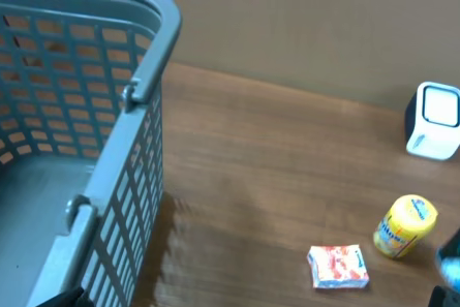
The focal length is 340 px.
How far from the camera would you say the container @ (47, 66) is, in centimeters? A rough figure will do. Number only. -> 39
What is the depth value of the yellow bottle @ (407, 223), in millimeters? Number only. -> 434
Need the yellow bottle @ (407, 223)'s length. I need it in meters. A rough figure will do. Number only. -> 0.10
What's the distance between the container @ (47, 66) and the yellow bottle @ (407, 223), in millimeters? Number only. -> 481
